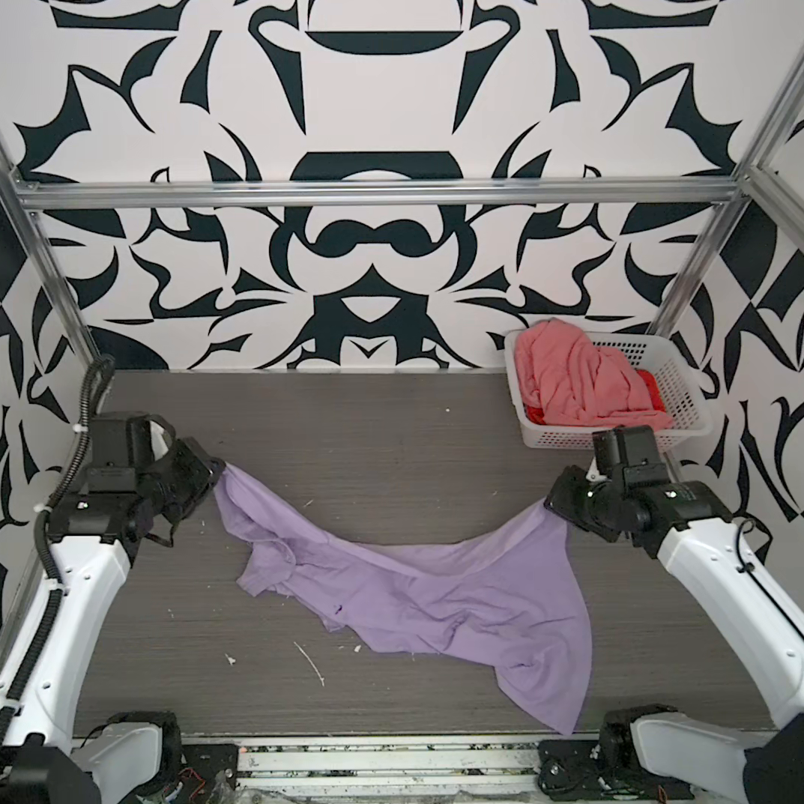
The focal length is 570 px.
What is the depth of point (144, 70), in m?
0.815
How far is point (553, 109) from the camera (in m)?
0.868
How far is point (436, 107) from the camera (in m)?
0.867
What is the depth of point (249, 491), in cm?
83.5
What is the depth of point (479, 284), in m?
1.112
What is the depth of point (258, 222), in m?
1.016
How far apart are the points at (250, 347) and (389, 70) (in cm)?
59.5
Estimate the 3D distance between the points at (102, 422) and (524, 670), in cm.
67.3
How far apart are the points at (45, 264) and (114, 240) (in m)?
0.132
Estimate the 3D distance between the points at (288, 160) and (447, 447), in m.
0.585
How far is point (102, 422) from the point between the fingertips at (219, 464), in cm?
23.8
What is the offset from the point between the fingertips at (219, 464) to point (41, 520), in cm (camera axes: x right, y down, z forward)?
-11.5, 3.9, -25.4
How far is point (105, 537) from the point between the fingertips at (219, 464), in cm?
28.6
